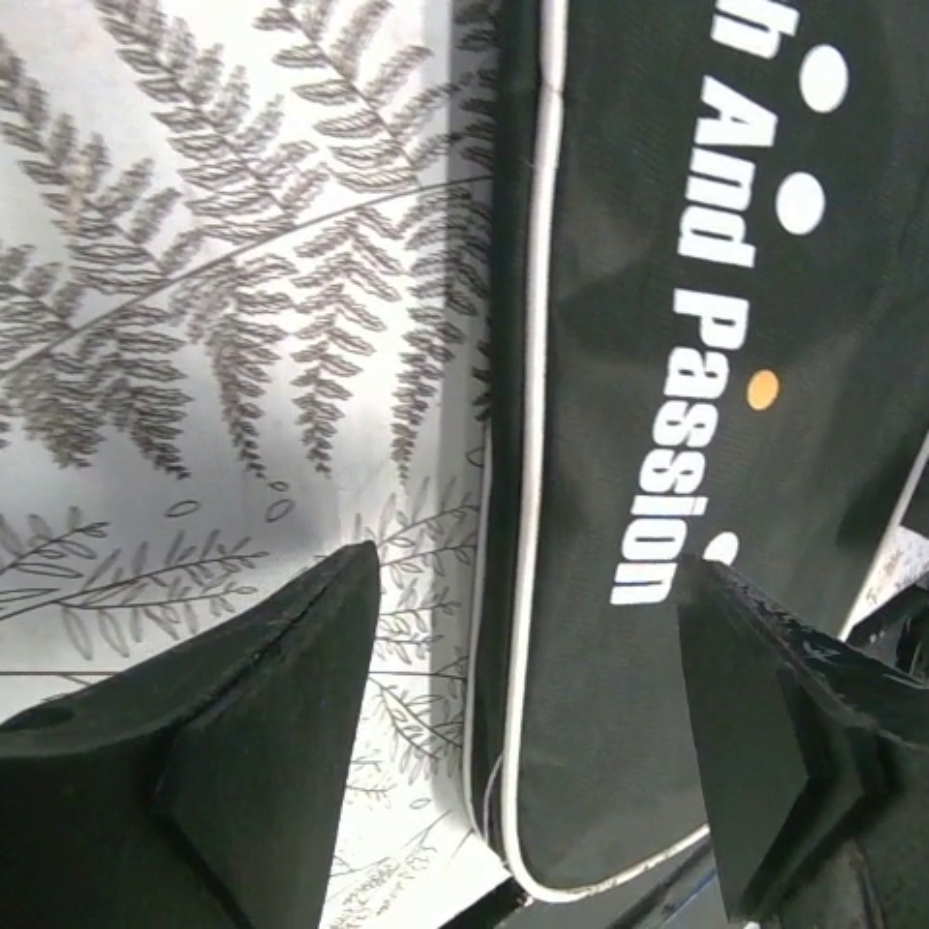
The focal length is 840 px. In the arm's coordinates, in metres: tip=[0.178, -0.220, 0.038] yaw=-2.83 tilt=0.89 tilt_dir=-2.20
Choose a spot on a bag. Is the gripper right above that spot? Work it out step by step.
Bag: at (759, 155)
Going straight down, the gripper lands at: (429, 526)
Gap right in the picture: about 0.060 m
Gap up in the picture: about 0.070 m
Picture right, in the arm's axes = (cos(yaw), sin(yaw)) = (cos(-2.83), sin(-2.83)) = (-0.952, -0.307)
Picture up, in the arm's axes = (-sin(yaw), cos(yaw)) = (0.307, -0.952)
Move = gap right * picture right + gap up * picture up = 0.060 * (-0.952, -0.307) + 0.070 * (0.307, -0.952) = (-0.036, -0.085) m
New position = tip + move = (0.178, -0.220) + (-0.036, -0.085) = (0.142, -0.305) m
Distance to move = sqrt((-0.036)^2 + (-0.085)^2) = 0.092 m
Lined up (within 0.02 m)? 0.092 >= 0.02, so no
